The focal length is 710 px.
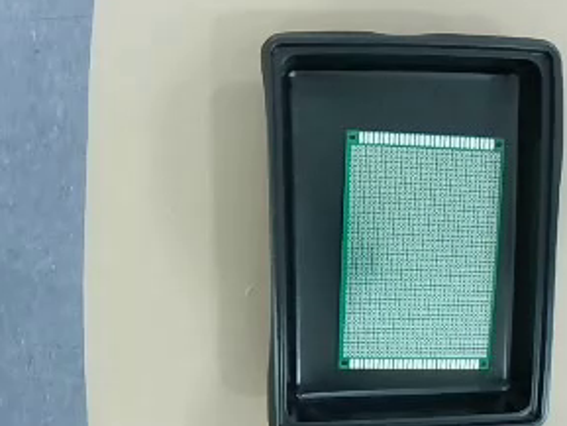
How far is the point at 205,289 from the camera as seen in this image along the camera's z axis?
351 millimetres

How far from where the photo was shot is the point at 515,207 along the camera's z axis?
0.34 meters

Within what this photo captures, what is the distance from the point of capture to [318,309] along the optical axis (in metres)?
0.35

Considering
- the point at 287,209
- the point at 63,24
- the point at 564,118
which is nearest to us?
the point at 287,209

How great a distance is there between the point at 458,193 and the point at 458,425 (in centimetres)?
11.5

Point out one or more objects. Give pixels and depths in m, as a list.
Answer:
- pale green board (420,250): 0.347 m
- black tray (411,425): 0.327 m

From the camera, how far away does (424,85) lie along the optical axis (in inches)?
13.34

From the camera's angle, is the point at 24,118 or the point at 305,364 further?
the point at 24,118

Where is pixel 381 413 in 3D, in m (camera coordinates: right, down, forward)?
(0.048, 0.098, 0.336)

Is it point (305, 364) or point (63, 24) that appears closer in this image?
point (305, 364)

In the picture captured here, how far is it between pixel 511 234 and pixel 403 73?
9.7cm

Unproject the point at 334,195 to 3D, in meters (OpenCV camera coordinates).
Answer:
(0.025, -0.009, 0.344)

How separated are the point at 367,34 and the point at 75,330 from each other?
3.492 ft

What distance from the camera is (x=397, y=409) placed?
1.110 feet

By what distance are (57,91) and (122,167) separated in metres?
0.94

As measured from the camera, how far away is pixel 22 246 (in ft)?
4.04

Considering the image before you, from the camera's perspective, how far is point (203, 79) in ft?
1.12

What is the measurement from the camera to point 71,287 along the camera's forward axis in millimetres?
1237
